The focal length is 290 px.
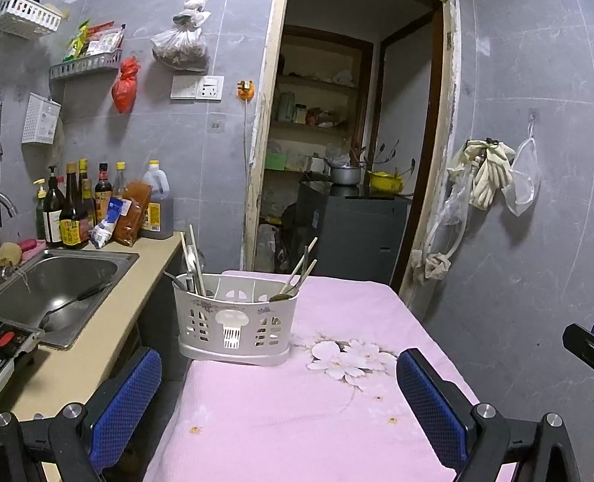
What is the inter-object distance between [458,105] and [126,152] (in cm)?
126.8

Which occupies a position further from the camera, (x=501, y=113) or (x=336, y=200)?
(x=336, y=200)

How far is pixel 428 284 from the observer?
1183 mm

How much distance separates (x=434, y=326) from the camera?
1.145 meters

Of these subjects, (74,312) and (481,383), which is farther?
(481,383)

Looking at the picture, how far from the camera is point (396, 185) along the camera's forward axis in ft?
5.077

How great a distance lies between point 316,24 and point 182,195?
6.169ft

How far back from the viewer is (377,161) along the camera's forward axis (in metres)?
1.984

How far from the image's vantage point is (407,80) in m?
1.516

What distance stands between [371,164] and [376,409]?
196.4 cm

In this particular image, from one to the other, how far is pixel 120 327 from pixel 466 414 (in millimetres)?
530

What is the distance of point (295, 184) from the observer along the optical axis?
224.4 centimetres

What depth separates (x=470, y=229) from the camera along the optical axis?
0.991 m

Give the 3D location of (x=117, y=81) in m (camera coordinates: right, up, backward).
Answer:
(-0.562, 0.536, -0.685)

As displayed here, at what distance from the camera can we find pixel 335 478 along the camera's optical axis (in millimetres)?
243

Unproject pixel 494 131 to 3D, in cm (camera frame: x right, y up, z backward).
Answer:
(75.7, 43.5, -84.5)

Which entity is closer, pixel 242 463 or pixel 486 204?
pixel 242 463

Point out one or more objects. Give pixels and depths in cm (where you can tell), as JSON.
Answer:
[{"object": "counter", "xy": [98, 344], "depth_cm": 37.2}, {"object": "bag", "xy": [525, 183]}, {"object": "pink-clothed table", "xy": [311, 437], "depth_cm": 30.3}, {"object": "steel sink", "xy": [51, 288], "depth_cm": 60.8}, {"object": "doorway", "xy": [349, 154], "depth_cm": 220.5}, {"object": "white slotted utensil caddy", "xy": [235, 323], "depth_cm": 39.0}]
